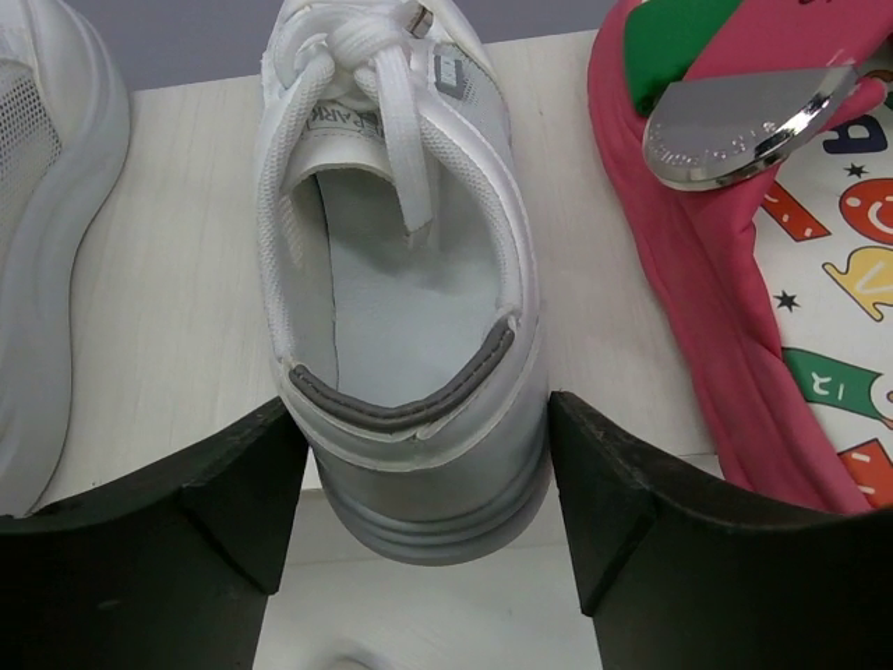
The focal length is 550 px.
### Looking at the image, how far left or right of the fingertips is the flip-flop, in metres? Tell me briefly.
0.092 m right to line up with the flip-flop.

### Distance from the jaw tips to the flip-flop along the approach axis, in metres? Tell me briefly.
Roughly 0.027 m ahead of the tips.

